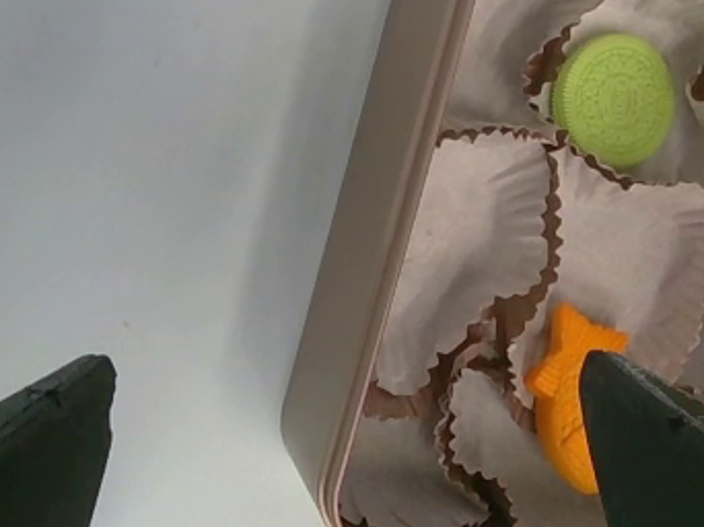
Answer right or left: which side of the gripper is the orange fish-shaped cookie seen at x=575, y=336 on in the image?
right
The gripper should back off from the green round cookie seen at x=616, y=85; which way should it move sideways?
left
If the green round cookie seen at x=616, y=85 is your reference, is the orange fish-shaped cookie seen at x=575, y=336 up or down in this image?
down
